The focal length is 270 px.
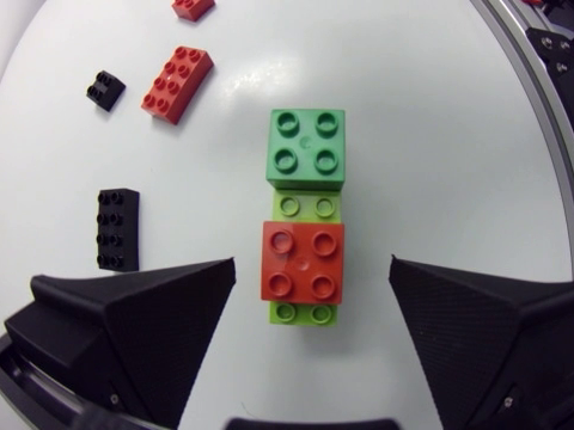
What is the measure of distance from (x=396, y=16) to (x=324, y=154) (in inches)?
7.73

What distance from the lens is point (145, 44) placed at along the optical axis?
215 mm

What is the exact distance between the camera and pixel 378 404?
0.162m

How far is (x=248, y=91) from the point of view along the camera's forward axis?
19.3 centimetres

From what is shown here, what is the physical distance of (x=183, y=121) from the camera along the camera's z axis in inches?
7.80

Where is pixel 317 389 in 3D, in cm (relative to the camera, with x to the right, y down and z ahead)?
(1.9, 12.9, 16.9)

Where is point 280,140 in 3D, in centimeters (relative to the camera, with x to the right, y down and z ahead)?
(-0.3, -3.0, 10.7)

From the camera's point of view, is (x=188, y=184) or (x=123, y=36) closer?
(x=188, y=184)

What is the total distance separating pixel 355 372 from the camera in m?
0.167

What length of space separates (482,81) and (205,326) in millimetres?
265

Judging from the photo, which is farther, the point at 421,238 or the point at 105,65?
the point at 105,65

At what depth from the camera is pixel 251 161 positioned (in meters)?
0.188

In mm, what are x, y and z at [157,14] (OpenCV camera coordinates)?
(-154, -219, 219)

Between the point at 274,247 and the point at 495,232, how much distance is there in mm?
172

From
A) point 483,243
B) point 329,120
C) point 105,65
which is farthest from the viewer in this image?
point 105,65

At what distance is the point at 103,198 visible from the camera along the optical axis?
0.177 meters

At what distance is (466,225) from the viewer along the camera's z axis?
16.5cm

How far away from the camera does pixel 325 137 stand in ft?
0.343

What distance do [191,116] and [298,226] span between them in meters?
0.149

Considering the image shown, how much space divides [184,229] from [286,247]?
11.5cm

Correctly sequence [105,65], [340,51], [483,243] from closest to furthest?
1. [483,243]
2. [340,51]
3. [105,65]

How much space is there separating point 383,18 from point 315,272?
0.228 metres

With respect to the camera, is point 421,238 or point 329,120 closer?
point 329,120
